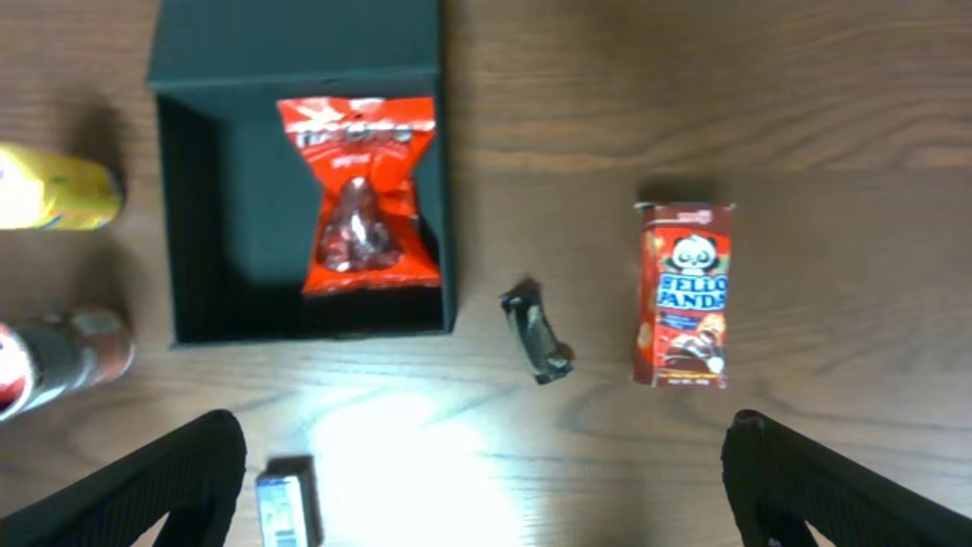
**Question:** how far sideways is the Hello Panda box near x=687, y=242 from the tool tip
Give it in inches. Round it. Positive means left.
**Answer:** -6

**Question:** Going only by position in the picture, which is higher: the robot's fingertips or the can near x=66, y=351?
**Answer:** the can near x=66, y=351

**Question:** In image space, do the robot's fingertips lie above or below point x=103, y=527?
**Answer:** above

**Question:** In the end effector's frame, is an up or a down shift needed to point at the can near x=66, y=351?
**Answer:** down

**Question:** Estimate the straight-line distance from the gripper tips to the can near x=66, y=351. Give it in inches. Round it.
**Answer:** 16

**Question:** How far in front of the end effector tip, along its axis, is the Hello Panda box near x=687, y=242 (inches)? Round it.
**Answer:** 11

